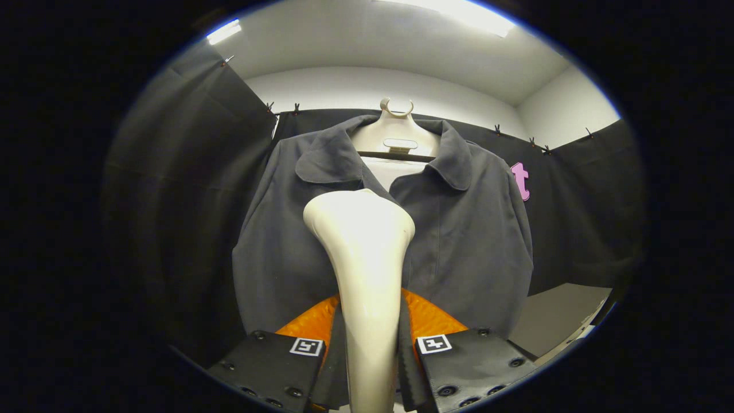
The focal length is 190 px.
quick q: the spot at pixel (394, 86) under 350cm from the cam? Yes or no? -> Yes
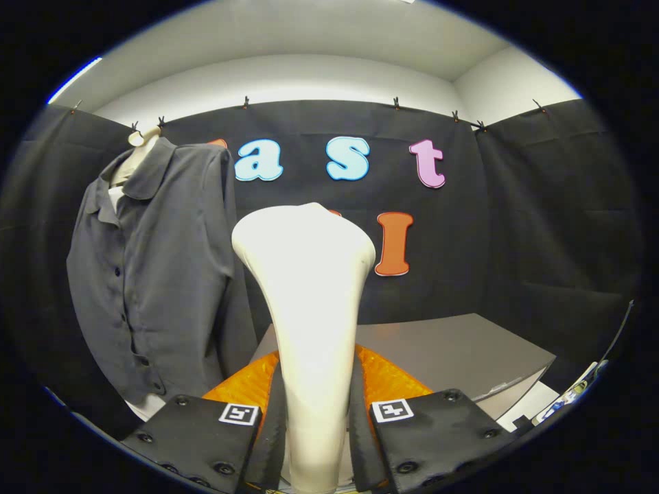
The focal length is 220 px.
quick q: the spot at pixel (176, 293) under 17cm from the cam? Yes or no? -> No
